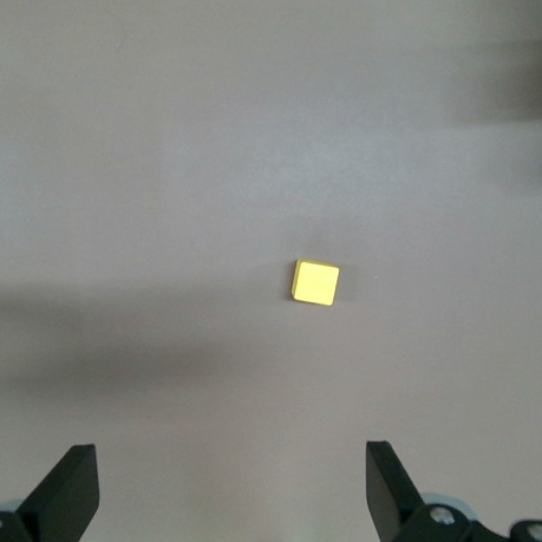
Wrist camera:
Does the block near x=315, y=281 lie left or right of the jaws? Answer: Right.
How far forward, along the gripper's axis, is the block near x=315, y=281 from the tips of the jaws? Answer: 43.2 centimetres.
